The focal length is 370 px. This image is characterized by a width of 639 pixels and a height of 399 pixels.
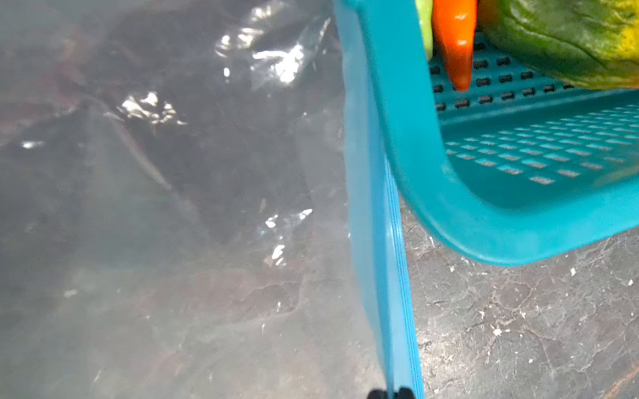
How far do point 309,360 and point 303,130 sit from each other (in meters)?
0.105

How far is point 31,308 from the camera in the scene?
0.551 feet

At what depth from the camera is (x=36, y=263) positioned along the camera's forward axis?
0.168m

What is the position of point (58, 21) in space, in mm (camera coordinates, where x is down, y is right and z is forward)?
(-65, -99, 166)

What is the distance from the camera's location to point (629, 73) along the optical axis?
16.3cm

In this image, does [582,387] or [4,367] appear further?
[582,387]

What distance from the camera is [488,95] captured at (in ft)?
0.622

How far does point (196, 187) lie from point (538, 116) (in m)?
0.181

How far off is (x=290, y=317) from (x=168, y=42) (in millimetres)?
126

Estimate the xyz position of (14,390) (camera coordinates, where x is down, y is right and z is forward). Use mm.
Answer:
(70, -115, 168)

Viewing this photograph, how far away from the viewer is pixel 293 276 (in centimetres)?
18.3

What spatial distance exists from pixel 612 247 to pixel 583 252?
0.084 ft

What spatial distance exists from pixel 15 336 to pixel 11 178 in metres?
0.057

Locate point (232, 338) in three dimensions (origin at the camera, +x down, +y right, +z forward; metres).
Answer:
(0.060, -0.038, 0.180)

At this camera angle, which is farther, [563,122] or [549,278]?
[549,278]

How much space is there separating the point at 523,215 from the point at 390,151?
38mm

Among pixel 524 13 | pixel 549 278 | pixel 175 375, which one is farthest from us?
pixel 549 278

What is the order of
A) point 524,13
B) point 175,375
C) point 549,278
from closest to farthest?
1. point 524,13
2. point 175,375
3. point 549,278

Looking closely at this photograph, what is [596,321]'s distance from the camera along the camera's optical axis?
0.705ft

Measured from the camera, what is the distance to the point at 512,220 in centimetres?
8.5

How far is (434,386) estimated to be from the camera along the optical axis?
0.197 m

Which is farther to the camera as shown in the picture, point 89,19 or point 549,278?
point 549,278

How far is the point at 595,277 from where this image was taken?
21.4 cm
